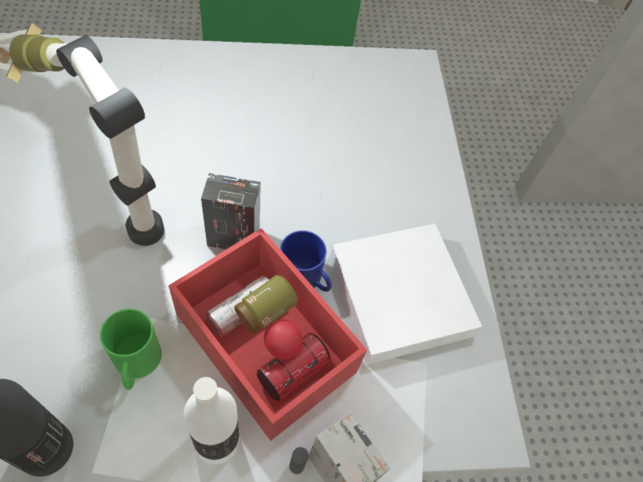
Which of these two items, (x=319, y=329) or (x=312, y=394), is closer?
(x=312, y=394)

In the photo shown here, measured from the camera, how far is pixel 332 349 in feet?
3.654

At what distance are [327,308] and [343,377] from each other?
129mm

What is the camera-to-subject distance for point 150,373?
1.065 meters

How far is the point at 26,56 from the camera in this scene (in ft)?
3.747

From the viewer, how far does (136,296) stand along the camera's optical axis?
3.739 feet

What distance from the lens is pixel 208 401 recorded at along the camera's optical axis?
76.0cm

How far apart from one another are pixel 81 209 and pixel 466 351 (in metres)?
0.830

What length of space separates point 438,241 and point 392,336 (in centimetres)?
23.8

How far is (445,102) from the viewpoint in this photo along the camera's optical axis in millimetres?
1491

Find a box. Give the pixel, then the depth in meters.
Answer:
(403, 292), 1.142 meters

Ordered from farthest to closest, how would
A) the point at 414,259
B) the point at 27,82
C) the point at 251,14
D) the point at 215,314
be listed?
the point at 251,14
the point at 27,82
the point at 414,259
the point at 215,314

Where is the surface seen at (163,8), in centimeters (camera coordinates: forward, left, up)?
(287.0, 76.5, 112.7)

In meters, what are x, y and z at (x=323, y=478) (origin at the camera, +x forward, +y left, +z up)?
(0.991, -0.003, -0.397)

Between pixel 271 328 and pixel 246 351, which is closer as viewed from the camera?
pixel 271 328

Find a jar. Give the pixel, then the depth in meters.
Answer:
(266, 304), 1.002 meters

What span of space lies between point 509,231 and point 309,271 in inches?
59.26

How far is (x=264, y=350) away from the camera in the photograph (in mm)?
1105

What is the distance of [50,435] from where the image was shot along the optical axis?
2.883ft
